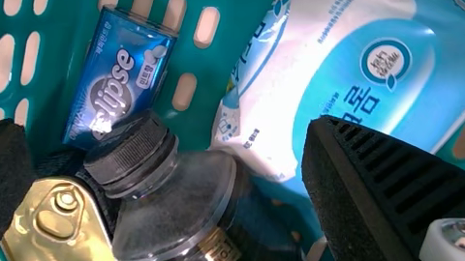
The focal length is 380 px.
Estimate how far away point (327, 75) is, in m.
0.163
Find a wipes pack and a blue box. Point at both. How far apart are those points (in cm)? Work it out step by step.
Wipes pack: at (358, 43), depth: about 15.8 cm
Blue box: at (117, 76), depth: about 18.4 cm
Difference across the image: about 10.7 cm
Depth difference = 18.4 - 15.8 = 2.6 cm
Total distance = sqrt(difference across the image^2 + depth difference^2) = sqrt(10.7^2 + 2.6^2) = 11.0 cm
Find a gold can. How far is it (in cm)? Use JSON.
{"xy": [73, 257], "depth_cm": 18.6}
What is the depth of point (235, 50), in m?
0.199
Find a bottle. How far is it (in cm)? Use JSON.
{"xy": [199, 241], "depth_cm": 14.9}
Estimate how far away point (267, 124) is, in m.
0.172
